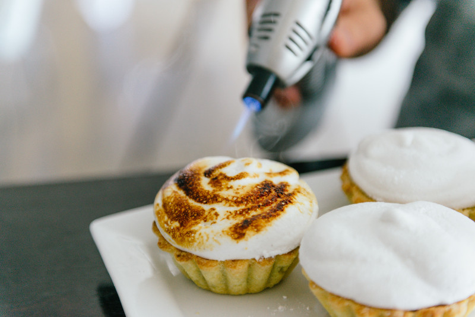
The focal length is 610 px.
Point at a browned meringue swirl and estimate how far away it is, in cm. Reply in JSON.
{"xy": [225, 200], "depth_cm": 27.7}
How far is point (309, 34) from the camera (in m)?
0.352
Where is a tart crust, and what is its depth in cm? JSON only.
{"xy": [230, 270], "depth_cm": 26.9}
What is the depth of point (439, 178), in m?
0.301
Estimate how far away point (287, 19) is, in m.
0.348
